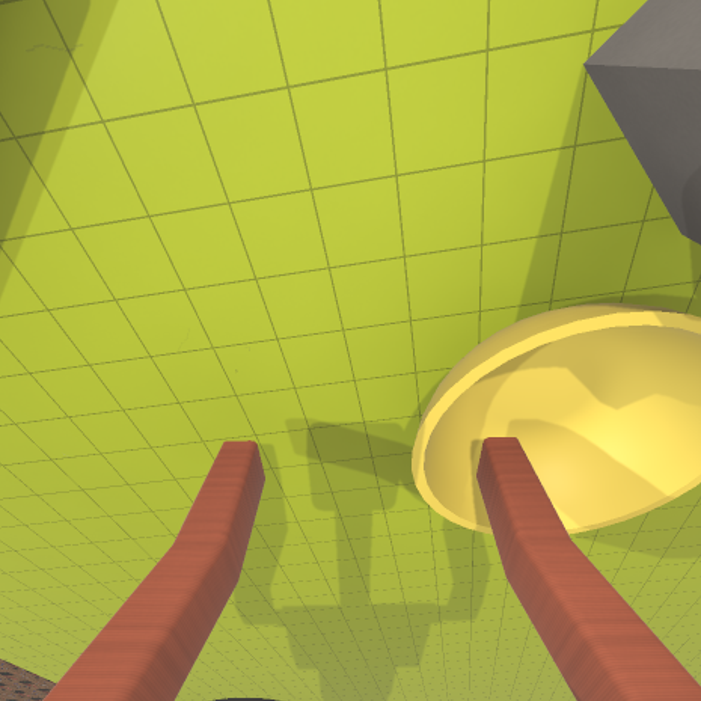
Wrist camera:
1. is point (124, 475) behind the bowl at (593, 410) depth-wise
Yes.
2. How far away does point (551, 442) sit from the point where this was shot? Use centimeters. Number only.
12.2
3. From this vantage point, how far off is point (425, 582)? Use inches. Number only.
7.7
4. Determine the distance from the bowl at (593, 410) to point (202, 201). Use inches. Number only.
4.7
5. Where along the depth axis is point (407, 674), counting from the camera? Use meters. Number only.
0.289
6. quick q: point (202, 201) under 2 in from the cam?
No.
